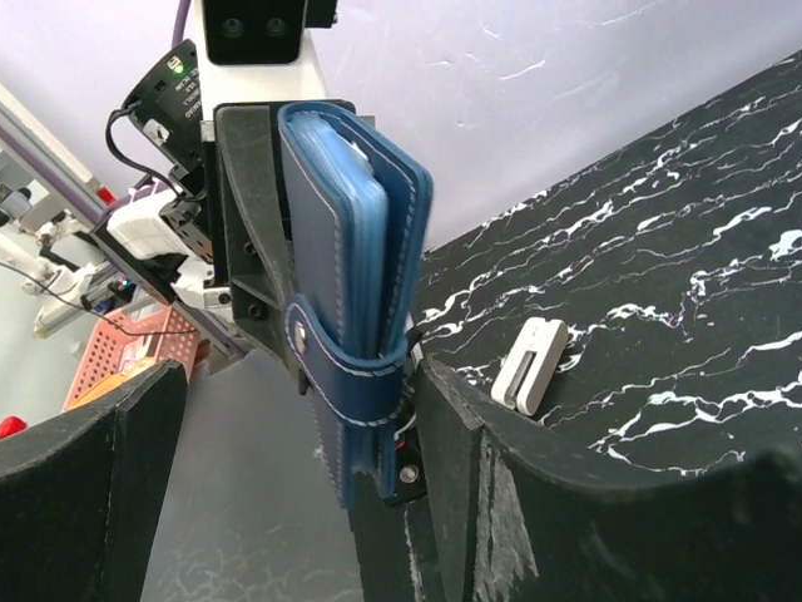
The straight-line distance between the gripper tips and the wallet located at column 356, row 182 is 5.7 centimeters.
